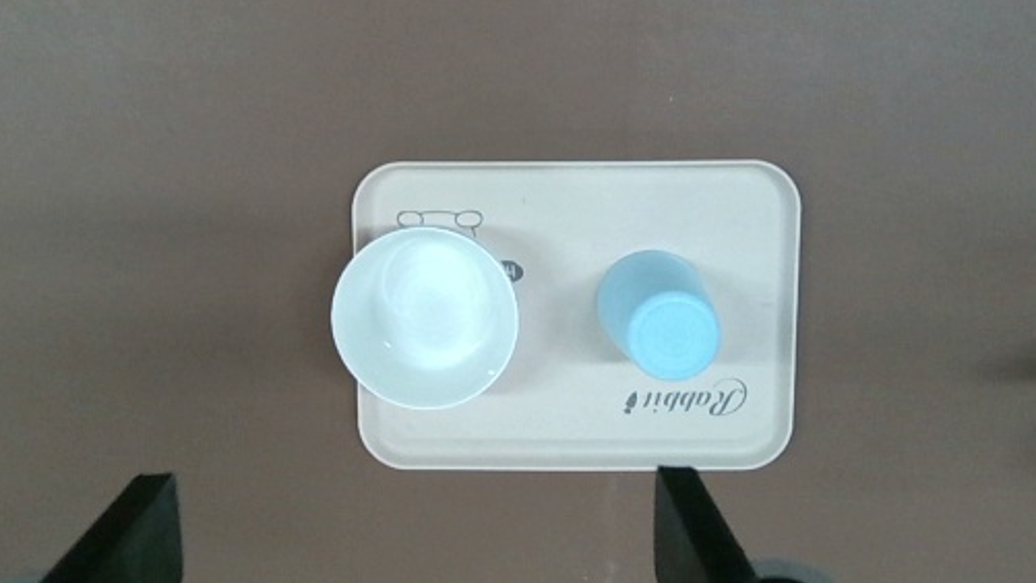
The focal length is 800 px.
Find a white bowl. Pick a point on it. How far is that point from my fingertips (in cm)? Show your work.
Where the fingertips would meet: pixel (421, 483), depth ≈ 16.4 cm
White bowl: pixel (424, 321), depth ≈ 55.2 cm
Ahead = object depth − fingertip depth = 55.2 − 16.4 = 38.8 cm
Right of the fingertips ≈ -2.2 cm
Down from the fingertips ≈ 3.5 cm
Straight-line distance = √(ahead² + right² + down²) = √(38.8² + (-2.2)² + 3.5²) = 39.0 cm
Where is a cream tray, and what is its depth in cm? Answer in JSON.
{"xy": [569, 203], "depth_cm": 55.6}
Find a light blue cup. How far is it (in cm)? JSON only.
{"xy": [662, 311], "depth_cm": 47.5}
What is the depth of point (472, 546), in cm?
58.6
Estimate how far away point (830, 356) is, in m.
0.56
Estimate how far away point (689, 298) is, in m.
0.47
